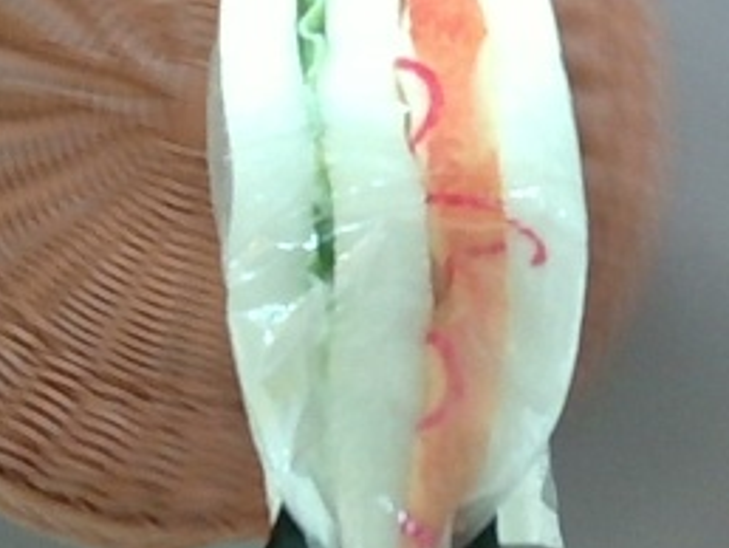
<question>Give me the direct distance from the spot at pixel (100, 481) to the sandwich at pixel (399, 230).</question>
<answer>270 mm.</answer>
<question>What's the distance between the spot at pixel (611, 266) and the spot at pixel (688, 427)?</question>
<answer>99 mm.</answer>
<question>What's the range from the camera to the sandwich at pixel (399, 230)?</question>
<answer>150 mm.</answer>
